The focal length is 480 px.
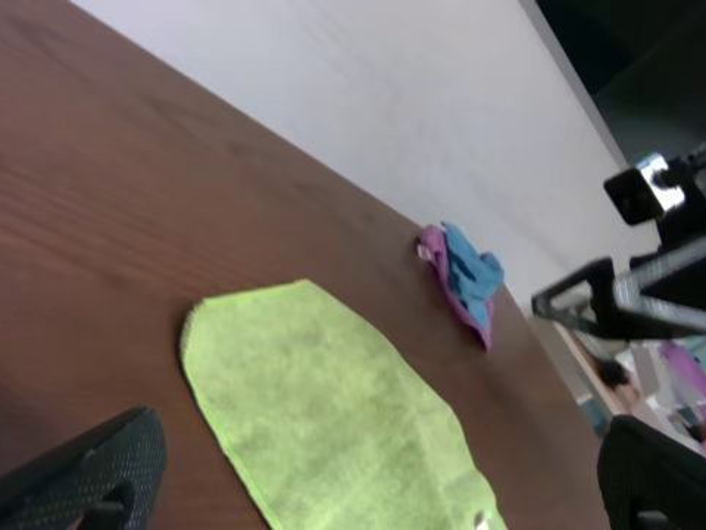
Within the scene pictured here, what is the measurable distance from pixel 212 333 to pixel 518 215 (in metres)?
0.82

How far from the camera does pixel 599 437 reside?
0.90 m

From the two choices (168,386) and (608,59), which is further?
(608,59)

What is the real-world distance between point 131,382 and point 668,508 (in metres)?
0.26

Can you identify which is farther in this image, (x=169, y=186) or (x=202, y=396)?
(x=169, y=186)

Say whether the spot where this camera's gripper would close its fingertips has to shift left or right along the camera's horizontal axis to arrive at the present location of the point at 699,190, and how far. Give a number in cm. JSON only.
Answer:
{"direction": "right", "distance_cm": 22.2}

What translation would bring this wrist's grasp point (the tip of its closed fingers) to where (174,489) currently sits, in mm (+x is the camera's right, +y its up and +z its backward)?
(-96, -81, -154)

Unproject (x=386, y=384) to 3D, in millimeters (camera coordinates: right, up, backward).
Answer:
(32, -113, -451)

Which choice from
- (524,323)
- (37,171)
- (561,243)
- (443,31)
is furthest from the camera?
(561,243)

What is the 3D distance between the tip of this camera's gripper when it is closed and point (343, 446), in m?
0.28

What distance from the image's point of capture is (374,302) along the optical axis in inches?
21.60

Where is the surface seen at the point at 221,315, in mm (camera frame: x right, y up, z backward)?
(-95, -37, -352)

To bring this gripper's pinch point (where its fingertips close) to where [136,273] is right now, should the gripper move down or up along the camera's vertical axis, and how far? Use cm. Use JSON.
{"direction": "up", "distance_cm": 2.9}

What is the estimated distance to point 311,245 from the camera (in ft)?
1.72

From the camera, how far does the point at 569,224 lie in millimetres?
1087

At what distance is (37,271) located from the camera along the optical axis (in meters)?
0.27

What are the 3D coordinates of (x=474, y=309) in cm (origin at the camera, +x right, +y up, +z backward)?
(19.6, -7.2, -76.2)

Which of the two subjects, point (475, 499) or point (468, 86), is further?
point (468, 86)

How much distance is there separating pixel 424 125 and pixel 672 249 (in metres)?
0.55

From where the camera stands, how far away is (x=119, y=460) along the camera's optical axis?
3.24 inches

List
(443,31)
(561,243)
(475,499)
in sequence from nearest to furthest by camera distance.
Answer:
(475,499) < (443,31) < (561,243)

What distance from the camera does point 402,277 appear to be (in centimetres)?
65.9

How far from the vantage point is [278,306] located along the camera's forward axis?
0.41m

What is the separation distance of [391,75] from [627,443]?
2.222 feet

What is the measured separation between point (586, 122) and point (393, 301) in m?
0.57

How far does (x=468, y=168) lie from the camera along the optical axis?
2.830ft

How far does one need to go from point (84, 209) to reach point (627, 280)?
33.9cm
